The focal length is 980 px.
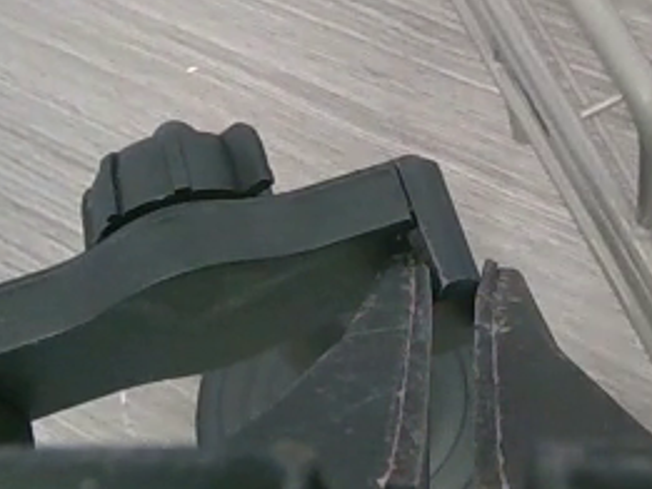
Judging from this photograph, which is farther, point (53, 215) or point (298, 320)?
point (53, 215)

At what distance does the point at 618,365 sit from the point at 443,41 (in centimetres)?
14.7

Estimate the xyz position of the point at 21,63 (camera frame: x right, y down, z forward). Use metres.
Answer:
(-0.128, -0.078, 0.434)

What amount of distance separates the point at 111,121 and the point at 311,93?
84 millimetres

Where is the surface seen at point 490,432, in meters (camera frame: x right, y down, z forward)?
(0.015, 0.017, 0.088)

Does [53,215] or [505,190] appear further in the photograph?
[53,215]

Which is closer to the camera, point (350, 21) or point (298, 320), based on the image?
point (298, 320)

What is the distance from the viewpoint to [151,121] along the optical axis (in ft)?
1.34

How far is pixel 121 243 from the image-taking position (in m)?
0.14

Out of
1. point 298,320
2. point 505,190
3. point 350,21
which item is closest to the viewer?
point 298,320

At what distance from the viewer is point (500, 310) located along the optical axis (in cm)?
12.1

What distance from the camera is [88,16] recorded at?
0.43m

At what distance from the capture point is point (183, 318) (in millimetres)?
142

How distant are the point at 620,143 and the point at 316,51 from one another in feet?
0.43

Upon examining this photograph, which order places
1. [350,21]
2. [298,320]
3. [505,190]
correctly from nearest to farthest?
1. [298,320]
2. [505,190]
3. [350,21]

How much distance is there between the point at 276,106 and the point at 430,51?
6.6 centimetres

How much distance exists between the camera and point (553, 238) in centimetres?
35.1

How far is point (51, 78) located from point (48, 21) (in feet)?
0.10

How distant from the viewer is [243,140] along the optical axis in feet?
0.50

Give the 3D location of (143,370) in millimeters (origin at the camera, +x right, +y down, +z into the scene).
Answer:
(-26, 18, 151)

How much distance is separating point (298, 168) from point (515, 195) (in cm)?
8.6

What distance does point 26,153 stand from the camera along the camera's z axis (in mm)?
419

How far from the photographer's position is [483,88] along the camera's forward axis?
1.236 ft
